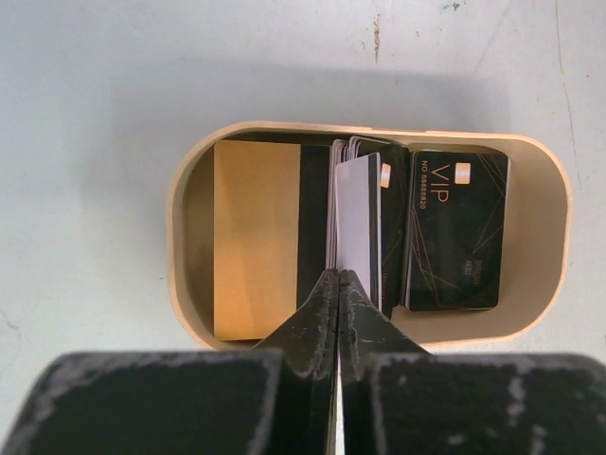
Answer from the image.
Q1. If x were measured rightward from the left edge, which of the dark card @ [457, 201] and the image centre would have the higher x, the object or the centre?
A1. the object

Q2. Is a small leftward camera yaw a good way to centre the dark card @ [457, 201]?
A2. no

